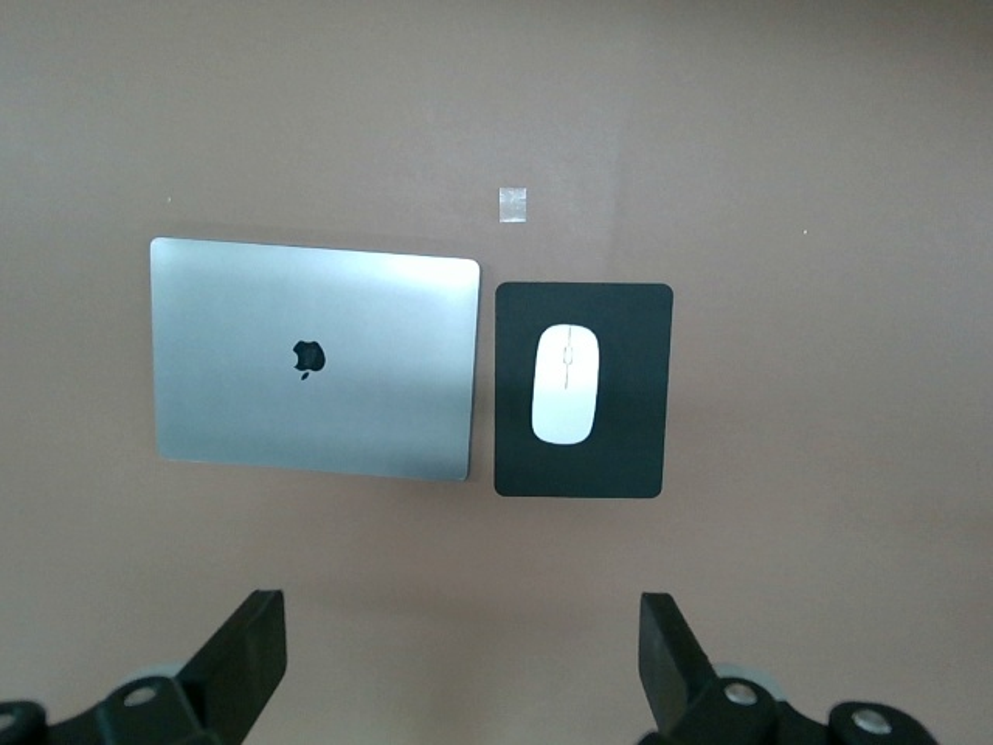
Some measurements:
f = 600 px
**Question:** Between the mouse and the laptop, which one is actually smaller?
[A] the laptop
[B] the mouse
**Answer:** B

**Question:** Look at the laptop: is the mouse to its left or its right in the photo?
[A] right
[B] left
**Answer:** A

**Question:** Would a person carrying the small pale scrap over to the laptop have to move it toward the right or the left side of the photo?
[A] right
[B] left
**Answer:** B

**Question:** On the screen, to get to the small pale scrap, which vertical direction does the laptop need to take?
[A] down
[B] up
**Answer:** B

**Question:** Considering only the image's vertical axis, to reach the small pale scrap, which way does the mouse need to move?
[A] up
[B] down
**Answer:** A

